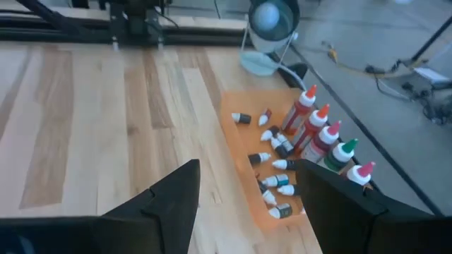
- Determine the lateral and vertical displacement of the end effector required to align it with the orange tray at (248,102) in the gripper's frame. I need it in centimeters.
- right 3.4 cm / down 6.1 cm
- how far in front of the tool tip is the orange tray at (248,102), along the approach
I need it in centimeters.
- around 36.5 cm
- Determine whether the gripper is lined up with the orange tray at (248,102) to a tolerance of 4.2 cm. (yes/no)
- no
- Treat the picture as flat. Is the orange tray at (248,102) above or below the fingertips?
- above
